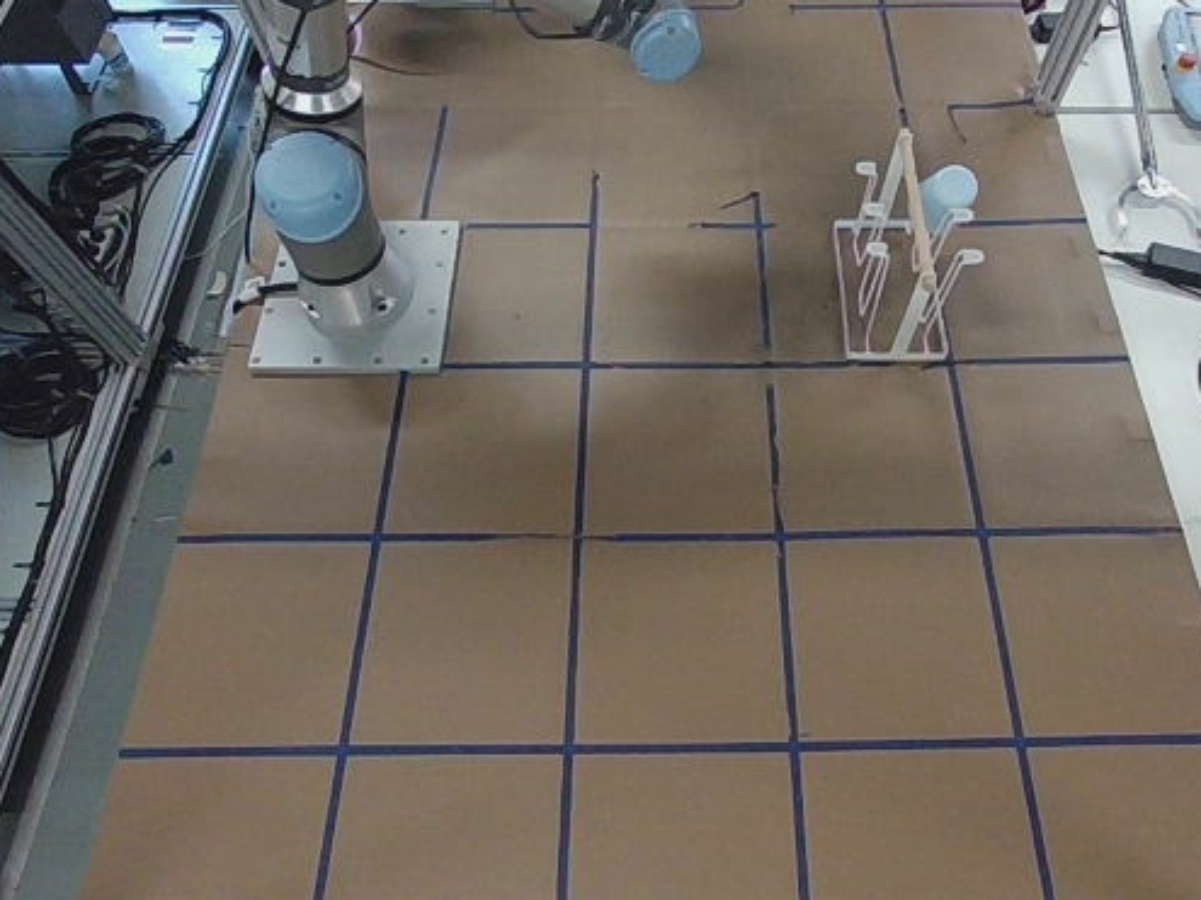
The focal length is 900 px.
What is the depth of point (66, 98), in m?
2.356
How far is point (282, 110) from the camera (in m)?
1.063
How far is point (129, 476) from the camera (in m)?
2.001
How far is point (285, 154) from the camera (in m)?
1.038
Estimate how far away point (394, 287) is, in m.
1.178
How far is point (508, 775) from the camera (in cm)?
93.2
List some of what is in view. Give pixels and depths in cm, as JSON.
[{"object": "black power adapter", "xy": [1177, 260], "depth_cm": 133.0}]
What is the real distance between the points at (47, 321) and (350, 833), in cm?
158.1
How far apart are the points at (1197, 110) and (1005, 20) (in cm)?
34.3
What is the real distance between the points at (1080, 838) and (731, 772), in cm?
35.2
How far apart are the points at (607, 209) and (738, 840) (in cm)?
84.9
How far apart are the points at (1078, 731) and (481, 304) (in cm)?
89.1
